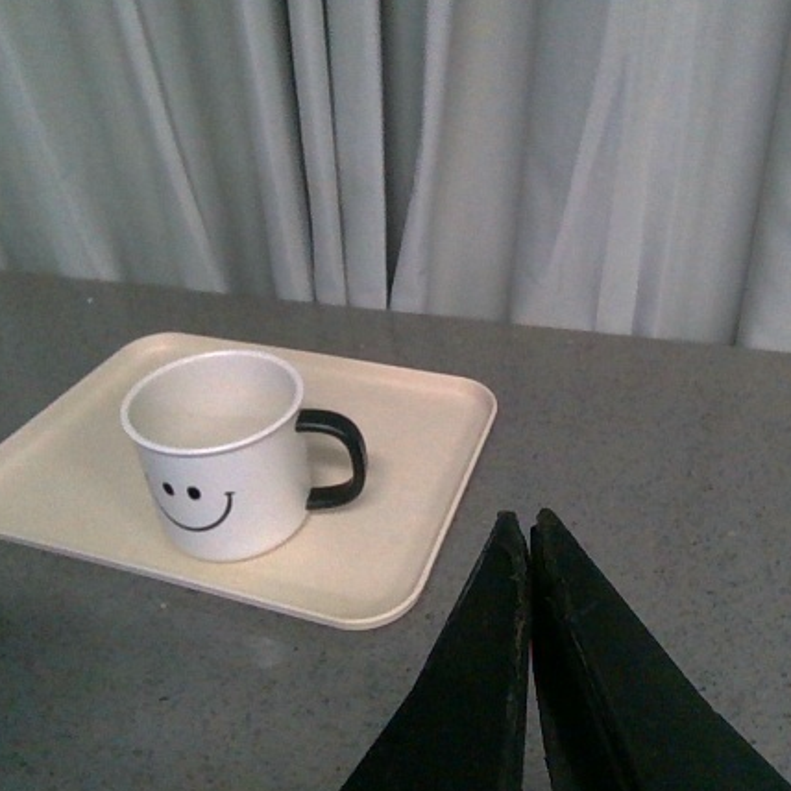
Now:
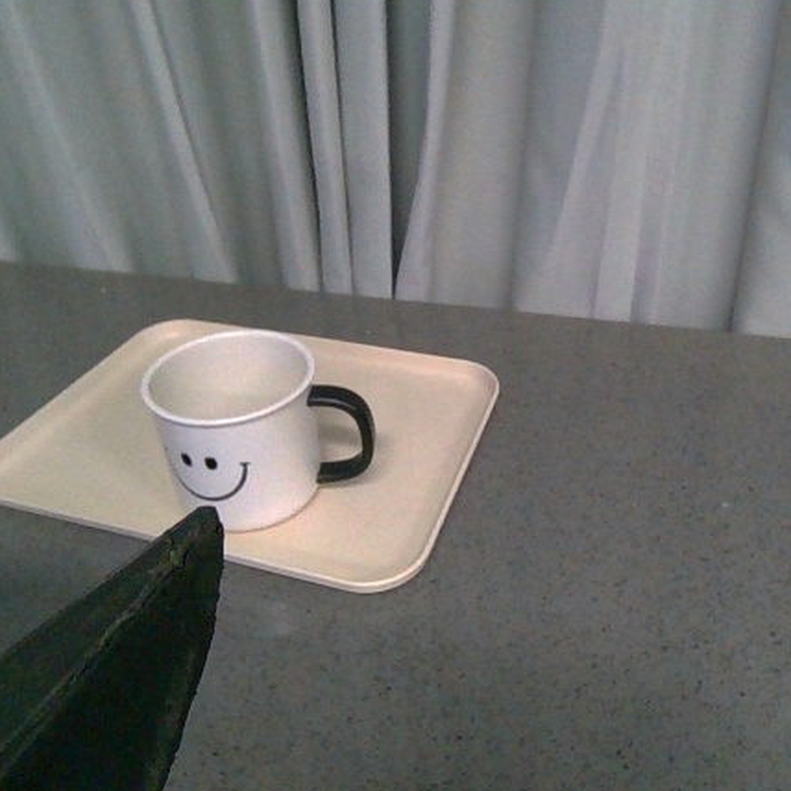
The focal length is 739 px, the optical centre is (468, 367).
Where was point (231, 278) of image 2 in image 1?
[222, 287]
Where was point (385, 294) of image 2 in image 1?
[379, 305]
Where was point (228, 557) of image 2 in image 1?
[213, 591]
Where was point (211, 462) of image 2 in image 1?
[194, 492]
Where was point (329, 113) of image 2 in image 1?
[322, 120]
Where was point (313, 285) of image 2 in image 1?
[305, 295]
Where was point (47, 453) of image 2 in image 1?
[26, 475]
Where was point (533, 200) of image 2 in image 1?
[532, 210]
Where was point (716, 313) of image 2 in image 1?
[720, 325]
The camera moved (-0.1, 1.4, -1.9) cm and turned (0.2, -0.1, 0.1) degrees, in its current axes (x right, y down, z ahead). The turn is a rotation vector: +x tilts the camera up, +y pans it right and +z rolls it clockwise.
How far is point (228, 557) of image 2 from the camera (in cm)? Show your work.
Same point in image 1: (213, 591)
Lens distortion: small
With the camera's turn undone = (213, 591) rotated by (-0.2, 0.1, -0.1) degrees = (215, 594)
Shift in y = 594 - 557 = 37 px
Pixels from centre = 594 - 367 = 227 px
Depth = (focal length * move down - pixels from centre * move ahead) / shift = (739 * 1.4 - 227 * (-1.9)) / 37 = (1034.6 - (-431.3)) / 37 = 1465.9 / 37 = 39.6 cm
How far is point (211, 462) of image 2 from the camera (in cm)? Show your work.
Same point in image 1: (194, 492)
Lens distortion: small
With the camera's turn undone = (194, 492) rotated by (-0.2, 0.1, -0.1) degrees = (196, 495)
Shift in y = 495 - 462 = 33 px
Pixels from centre = 495 - 367 = 128 px
Depth = (focal length * move down - pixels from centre * move ahead) / shift = (739 * 1.4 - 128 * (-1.9)) / 33 = (1034.6 - (-243.2)) / 33 = 1277.8 / 33 = 38.7 cm
